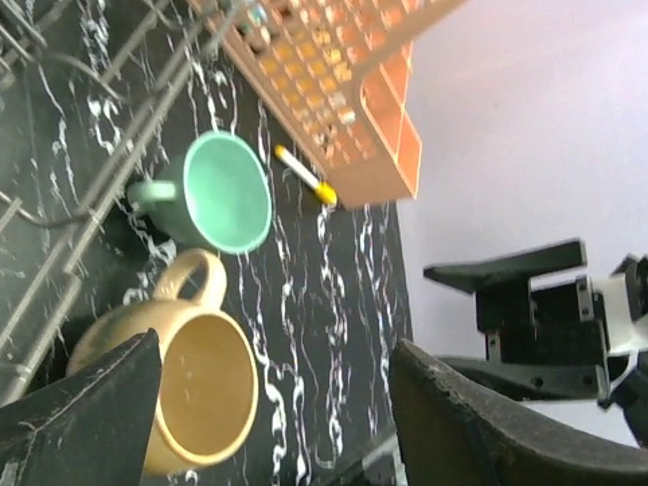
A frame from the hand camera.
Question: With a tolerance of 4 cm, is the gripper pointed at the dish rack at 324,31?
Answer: no

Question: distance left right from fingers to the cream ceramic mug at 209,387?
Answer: left: 4.2 cm

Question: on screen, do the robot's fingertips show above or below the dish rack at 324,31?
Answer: below

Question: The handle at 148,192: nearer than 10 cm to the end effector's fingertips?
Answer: no

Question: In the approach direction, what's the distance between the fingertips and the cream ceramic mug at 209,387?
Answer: 7.9 cm

